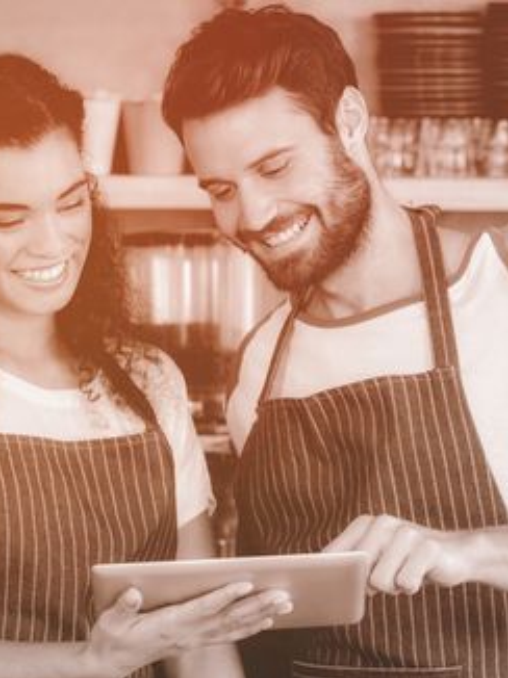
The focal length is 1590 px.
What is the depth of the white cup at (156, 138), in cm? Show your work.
Edges: (154, 98), (154, 176)
Physical size ≈ 14.5 cm
Size in pixels = 176 - 98 = 78 px
Depth = focal length · physical size / size in pixels = 1590 · 14.5 / 78 = 295.6 cm
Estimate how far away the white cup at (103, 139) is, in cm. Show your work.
Edges: (103, 91), (95, 175)
Physical size ≈ 15.4 cm
Size in pixels = √((103 - 95)² + (175 - 91)²) = 84 px
Depth = focal length · physical size / size in pixels = 1590 · 15.4 / 84 = 291.5 cm
